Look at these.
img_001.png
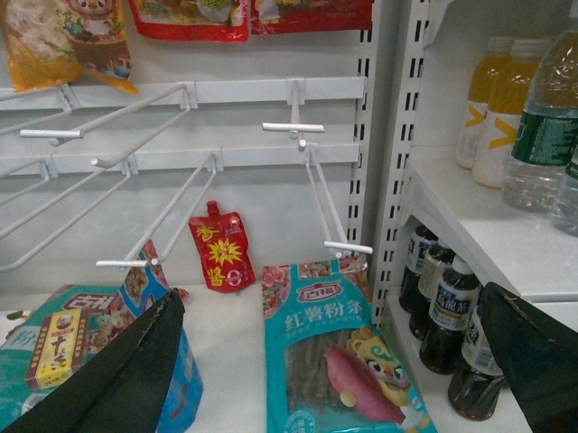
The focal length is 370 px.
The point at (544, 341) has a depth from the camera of 3 inches.
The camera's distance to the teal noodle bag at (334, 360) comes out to 19 inches.
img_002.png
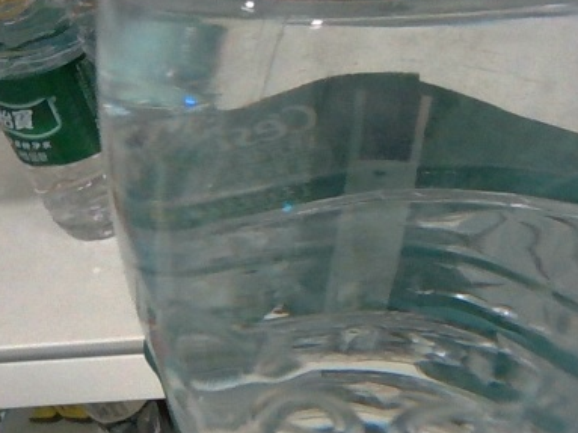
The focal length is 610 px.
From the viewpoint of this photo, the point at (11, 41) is 12 inches away.
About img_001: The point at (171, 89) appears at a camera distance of 18 inches.
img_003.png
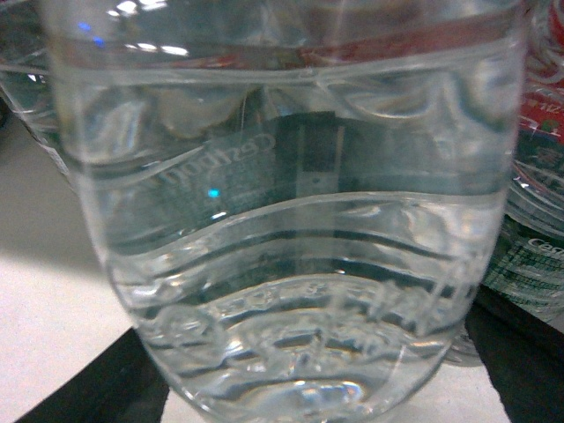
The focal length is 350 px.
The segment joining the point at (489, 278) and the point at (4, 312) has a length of 10 inches.
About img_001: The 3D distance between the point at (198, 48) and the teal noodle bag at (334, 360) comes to 18 inches.
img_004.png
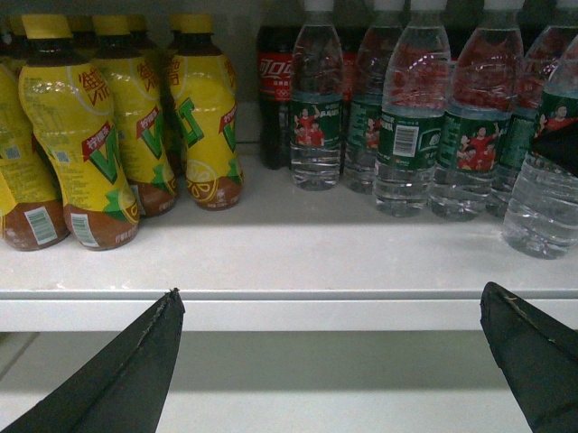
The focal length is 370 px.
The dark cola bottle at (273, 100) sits 19 inches from the camera.
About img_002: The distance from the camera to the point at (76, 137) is 14 inches.
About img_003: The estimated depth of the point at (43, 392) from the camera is 7 inches.
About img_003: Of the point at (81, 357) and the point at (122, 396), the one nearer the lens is the point at (122, 396).
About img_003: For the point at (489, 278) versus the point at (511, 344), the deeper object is the point at (489, 278).
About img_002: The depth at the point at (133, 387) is 13 inches.
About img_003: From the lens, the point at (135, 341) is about 3 inches away.
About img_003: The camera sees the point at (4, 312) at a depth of 8 inches.
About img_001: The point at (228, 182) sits 24 inches from the camera.
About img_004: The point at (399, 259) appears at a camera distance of 14 inches.
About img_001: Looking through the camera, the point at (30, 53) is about 18 inches away.
